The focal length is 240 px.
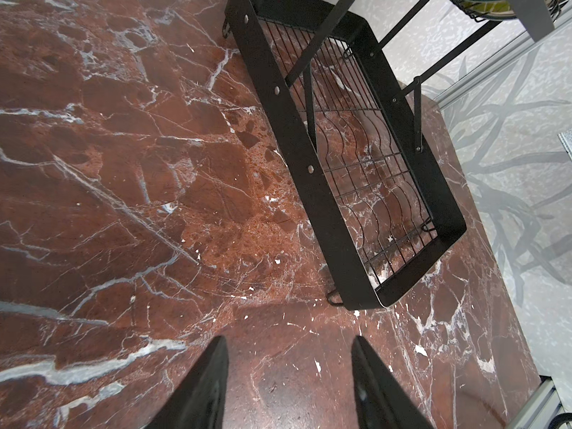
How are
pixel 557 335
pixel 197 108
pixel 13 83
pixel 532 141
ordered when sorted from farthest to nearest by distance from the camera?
1. pixel 532 141
2. pixel 557 335
3. pixel 197 108
4. pixel 13 83

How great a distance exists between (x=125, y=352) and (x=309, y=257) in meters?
0.19

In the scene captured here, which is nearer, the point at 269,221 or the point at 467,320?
the point at 269,221

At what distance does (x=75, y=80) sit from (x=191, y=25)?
0.539 ft

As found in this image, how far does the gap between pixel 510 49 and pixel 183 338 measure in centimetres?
92.5

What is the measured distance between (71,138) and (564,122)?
2.973 ft

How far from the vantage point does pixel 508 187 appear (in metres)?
0.62

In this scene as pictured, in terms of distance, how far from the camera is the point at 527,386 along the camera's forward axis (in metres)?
0.48

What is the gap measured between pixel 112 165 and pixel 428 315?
465 millimetres

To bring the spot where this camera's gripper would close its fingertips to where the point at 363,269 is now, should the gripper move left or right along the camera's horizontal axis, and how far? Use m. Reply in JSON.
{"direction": "right", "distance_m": 0.074}

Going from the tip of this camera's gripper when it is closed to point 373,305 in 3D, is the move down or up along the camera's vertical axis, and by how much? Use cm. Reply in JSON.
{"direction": "down", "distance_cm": 3.5}

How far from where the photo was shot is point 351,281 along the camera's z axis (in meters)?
0.25

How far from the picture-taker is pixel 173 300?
212 millimetres

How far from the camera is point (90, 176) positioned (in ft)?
0.69

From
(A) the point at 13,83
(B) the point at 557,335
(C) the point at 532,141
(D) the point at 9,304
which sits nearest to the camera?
(D) the point at 9,304

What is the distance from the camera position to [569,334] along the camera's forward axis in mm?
519

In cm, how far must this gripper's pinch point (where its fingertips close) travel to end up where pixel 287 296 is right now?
17.6

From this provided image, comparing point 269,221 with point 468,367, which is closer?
point 269,221

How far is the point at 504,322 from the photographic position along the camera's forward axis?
20.16 inches

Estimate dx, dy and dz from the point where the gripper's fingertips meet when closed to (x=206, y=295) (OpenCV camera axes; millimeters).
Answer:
(-76, 20, 131)

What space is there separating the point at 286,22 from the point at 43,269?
42.4 cm

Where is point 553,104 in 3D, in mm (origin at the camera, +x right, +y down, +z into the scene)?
(642, -246, 553)

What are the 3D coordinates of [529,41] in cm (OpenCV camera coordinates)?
(60.4, -40.1, 57.3)

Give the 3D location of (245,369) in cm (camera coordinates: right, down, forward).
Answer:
(-3.7, 13.4, 22.3)

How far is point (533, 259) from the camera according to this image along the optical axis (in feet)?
1.88

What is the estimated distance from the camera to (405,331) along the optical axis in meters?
0.35
